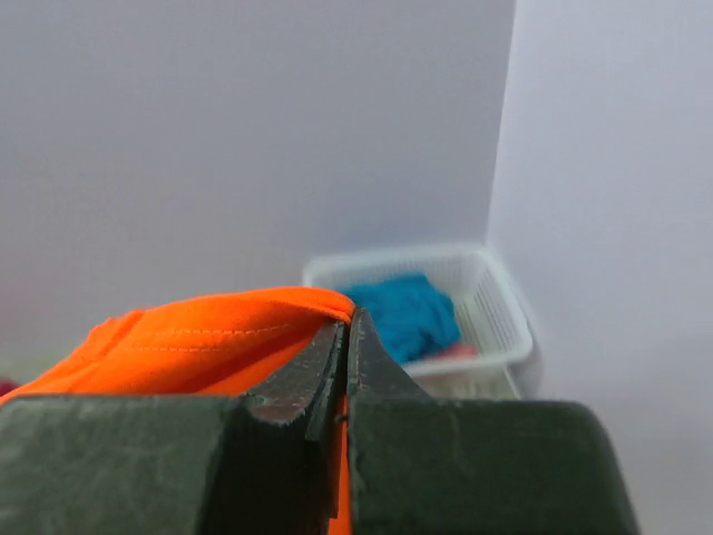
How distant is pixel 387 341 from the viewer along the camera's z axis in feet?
2.210

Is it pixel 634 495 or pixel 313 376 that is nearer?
pixel 313 376

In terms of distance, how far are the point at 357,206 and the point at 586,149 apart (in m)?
0.377

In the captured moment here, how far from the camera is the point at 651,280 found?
16.32 inches

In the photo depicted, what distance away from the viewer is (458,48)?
2.010 feet

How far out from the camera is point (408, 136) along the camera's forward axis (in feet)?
2.254

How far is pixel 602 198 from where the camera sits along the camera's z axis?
1.546 feet

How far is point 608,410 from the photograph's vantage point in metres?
0.511

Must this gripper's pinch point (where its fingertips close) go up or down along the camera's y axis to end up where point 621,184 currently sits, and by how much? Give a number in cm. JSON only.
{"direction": "up", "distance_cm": 10.0}

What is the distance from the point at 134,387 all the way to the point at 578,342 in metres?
0.546

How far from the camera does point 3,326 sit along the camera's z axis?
0.810 meters

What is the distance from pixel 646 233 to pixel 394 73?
0.393 meters

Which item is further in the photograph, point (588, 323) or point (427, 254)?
point (427, 254)

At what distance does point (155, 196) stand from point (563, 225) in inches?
23.76

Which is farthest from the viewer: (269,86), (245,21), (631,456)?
(269,86)

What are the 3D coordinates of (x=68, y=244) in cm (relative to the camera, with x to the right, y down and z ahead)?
(-49.6, -3.5, 72.4)

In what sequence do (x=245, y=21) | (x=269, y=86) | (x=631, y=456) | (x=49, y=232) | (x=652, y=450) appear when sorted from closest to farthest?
(x=652, y=450) < (x=631, y=456) < (x=245, y=21) < (x=269, y=86) < (x=49, y=232)

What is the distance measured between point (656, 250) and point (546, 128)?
232 millimetres

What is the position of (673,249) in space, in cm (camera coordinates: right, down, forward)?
(27.2, -1.4, 38.2)

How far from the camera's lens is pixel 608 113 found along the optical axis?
439 millimetres

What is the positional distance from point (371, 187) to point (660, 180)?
1.428 feet

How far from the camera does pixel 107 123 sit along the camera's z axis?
0.612 metres

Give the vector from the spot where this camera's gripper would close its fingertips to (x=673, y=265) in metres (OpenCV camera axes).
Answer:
(0.279, -0.018, 0.236)

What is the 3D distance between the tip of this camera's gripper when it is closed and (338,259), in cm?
67.3

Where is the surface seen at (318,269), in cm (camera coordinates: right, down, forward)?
(-8.7, 0.7, 81.1)

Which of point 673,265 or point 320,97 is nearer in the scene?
point 673,265

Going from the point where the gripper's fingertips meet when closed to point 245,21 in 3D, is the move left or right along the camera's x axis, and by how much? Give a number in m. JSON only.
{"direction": "left", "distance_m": 0.148}
